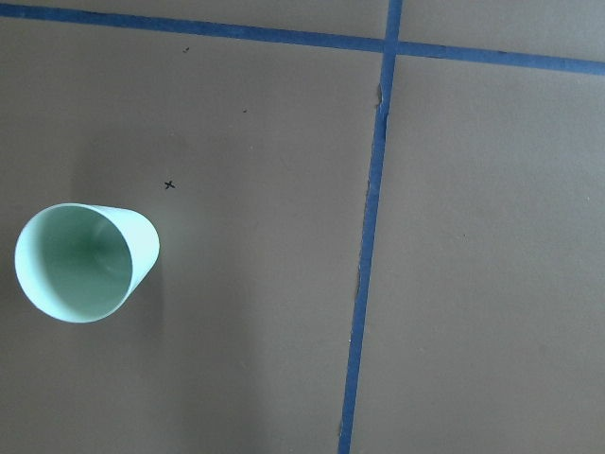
(1) Calculate the distance from the surface at (565, 162) to the surface at (443, 238). I need it in cm.
Solution: roughly 11.6 centimeters
(2) Calculate the distance from the surface at (343, 115) to the surface at (388, 429). I need it in cm.
Solution: roughly 26.9 centimeters
(3) Calculate the distance from the surface at (177, 241) to the surface at (60, 100). I need it in cm.
Solution: roughly 14.2 centimeters
